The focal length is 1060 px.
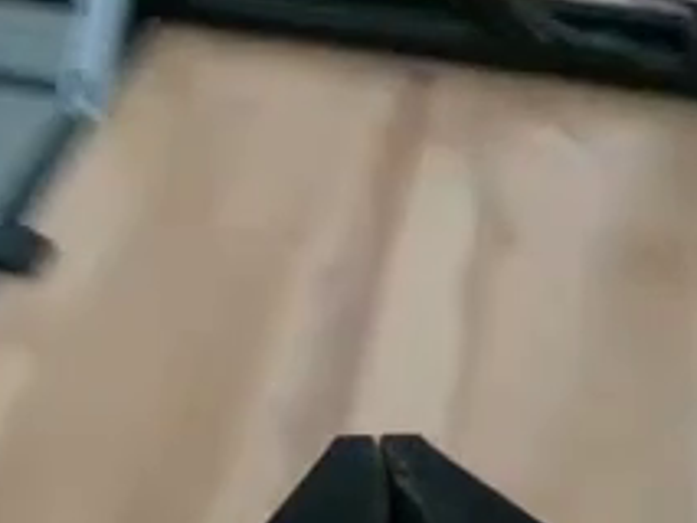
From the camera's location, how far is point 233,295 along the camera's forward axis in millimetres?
497

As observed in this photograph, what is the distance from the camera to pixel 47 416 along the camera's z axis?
17.17 inches

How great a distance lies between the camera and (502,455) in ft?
1.44

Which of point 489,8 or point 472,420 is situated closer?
point 472,420

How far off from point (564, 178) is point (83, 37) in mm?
282

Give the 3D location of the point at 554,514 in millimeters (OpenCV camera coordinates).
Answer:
(80, 100, 419)

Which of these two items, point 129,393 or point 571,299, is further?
point 571,299

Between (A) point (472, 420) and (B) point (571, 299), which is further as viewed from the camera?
(B) point (571, 299)

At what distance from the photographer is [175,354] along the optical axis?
468 mm

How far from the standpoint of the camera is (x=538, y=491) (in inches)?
16.79

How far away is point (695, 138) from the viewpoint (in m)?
0.61

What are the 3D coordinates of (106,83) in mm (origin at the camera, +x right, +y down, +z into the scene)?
(-142, -104, 609)

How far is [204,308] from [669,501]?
0.22m

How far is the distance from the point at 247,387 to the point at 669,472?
179 mm

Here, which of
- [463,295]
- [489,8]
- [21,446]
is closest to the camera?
[21,446]

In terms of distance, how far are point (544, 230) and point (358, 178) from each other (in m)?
0.10

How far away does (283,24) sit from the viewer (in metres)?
0.66

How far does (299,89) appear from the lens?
0.63 meters

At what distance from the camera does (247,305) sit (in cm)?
49.4

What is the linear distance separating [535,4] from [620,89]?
0.08 m

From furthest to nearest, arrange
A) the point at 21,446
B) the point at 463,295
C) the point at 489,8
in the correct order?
1. the point at 489,8
2. the point at 463,295
3. the point at 21,446

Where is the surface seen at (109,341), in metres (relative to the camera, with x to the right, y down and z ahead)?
(-0.109, 0.036, 0.470)

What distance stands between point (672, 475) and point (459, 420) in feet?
0.29
